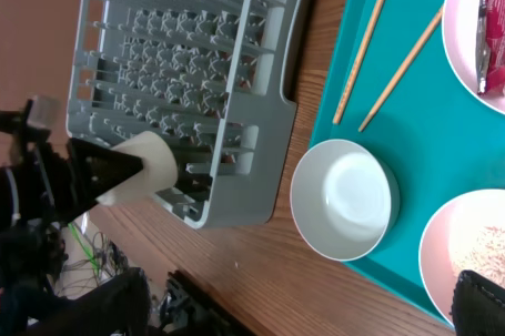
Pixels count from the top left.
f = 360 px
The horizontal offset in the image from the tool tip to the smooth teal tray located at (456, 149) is 5.6 inches to the right.
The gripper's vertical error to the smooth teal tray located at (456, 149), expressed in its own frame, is 2.3 inches down.
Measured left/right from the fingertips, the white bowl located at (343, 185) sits 1.8 inches to the right.
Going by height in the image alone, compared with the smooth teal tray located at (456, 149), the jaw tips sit lower.
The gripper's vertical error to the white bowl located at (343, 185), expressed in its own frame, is 4.9 inches down.
